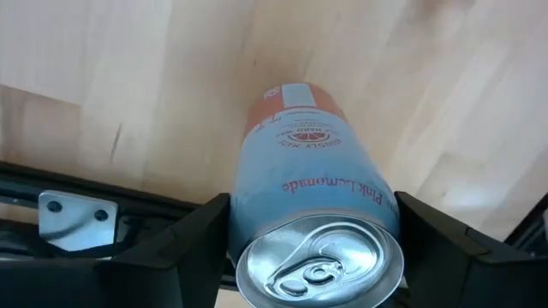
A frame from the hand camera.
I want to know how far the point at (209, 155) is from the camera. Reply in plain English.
Around 219 mm.
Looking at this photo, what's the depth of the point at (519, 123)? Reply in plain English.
The point at (519, 123) sits about 240 mm away.
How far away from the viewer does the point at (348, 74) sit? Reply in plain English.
It's about 202 mm away.
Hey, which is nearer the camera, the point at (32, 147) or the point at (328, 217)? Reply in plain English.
Looks like the point at (328, 217).
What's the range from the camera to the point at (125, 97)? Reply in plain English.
About 191 mm from the camera.
